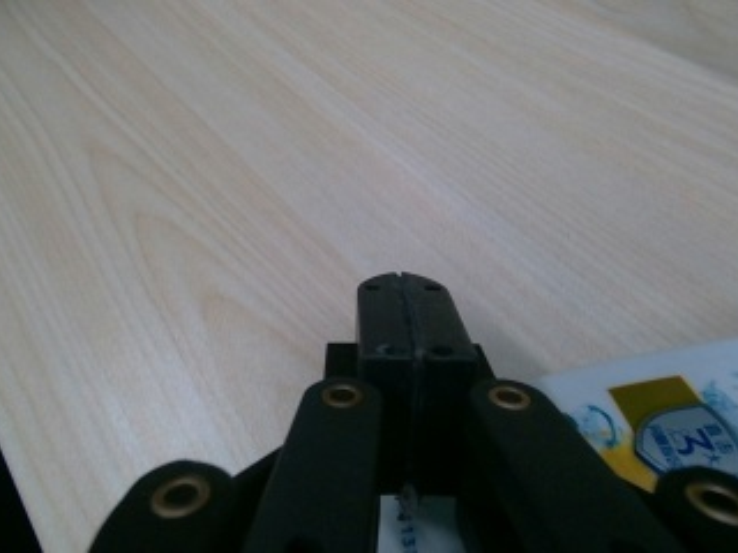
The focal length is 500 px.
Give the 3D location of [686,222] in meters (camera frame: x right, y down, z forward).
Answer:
(0.082, -0.014, 0.132)

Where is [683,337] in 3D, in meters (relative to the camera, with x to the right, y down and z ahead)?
(0.074, 0.014, 0.120)

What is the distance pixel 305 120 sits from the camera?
0.17 meters

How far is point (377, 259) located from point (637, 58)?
10.4 centimetres

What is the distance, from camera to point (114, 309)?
0.481 feet

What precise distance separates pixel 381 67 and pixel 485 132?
4.6 centimetres

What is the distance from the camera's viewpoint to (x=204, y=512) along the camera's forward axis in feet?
0.17

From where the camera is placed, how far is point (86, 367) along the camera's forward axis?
14.0 cm

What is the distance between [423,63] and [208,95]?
0.255 ft

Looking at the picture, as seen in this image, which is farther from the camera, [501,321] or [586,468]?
[501,321]

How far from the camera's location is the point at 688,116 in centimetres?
14.6

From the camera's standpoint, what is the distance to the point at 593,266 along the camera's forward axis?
131 mm

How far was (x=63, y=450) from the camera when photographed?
130mm

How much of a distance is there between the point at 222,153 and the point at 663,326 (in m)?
0.14

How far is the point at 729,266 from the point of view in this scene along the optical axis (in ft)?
0.41

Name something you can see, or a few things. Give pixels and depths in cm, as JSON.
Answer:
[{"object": "white packet", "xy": [718, 425], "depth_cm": 11.0}]

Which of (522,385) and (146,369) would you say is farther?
(146,369)

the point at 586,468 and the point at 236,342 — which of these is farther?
the point at 236,342
